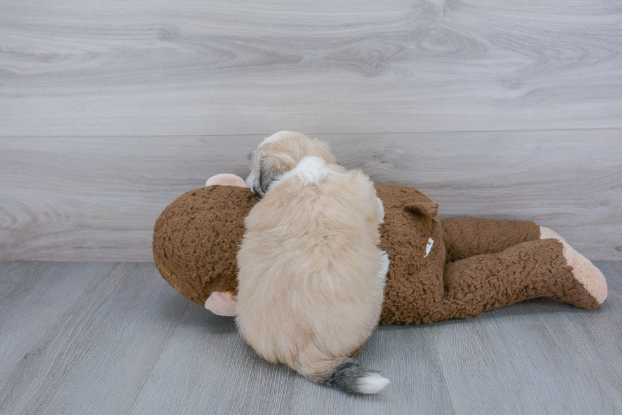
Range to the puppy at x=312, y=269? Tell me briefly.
The puppy at x=312, y=269 lies at roughly 59.5cm from the camera.

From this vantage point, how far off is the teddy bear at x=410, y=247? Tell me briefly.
From the lens, the teddy bear at x=410, y=247 is about 68.3cm away.

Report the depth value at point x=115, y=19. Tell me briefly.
From where the picture was taken, point x=115, y=19 is about 76.7cm away.

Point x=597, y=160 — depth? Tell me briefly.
Point x=597, y=160 is at a depth of 78.3cm.

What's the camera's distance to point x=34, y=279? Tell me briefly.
Point x=34, y=279 appears at a camera distance of 84.1cm.

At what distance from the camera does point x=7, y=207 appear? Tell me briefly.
Point x=7, y=207 has a depth from the camera of 85.8cm.

